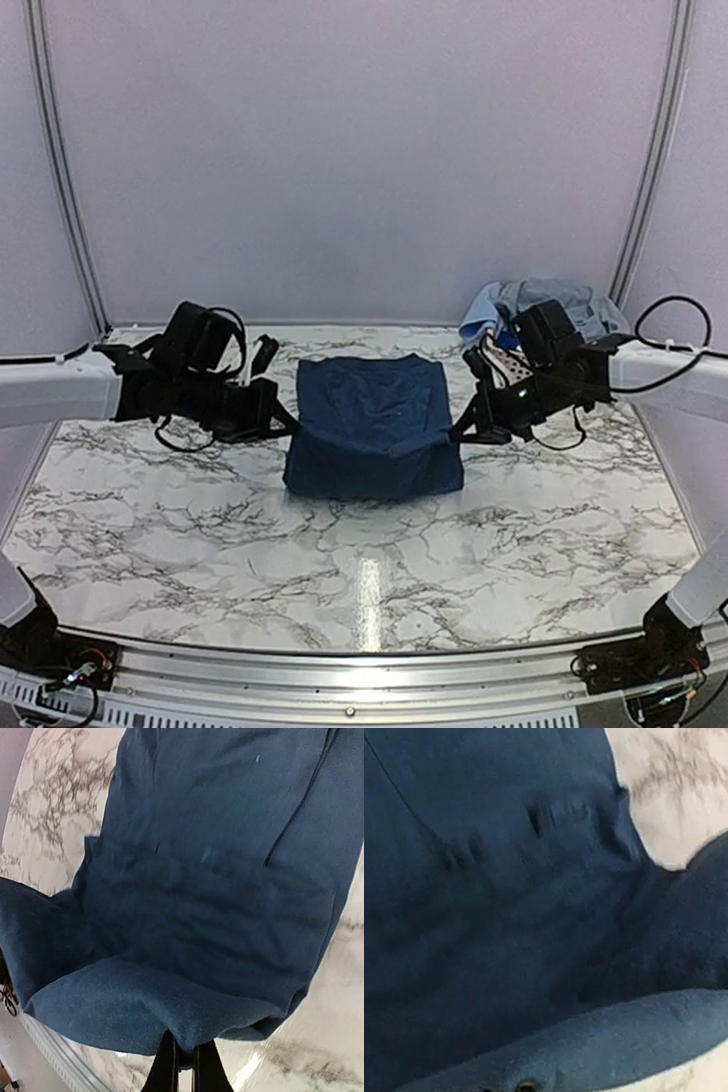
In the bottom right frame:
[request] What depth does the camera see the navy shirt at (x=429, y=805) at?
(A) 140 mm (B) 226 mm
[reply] (B)
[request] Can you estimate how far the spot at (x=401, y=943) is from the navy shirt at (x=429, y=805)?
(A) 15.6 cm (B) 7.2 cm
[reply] (B)
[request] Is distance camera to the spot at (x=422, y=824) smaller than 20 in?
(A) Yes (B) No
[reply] (A)
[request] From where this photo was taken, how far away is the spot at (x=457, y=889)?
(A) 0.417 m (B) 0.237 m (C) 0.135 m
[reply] (B)
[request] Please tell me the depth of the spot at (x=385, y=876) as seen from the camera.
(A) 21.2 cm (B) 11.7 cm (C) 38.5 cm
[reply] (A)
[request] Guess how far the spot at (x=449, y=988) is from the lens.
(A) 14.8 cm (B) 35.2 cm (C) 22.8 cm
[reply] (C)
